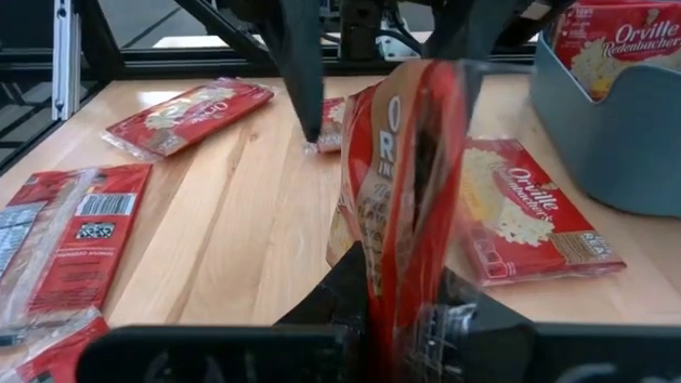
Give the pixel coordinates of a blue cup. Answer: not in the image
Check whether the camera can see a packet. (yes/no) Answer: yes
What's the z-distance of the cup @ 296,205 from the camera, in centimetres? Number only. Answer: can't see any cup
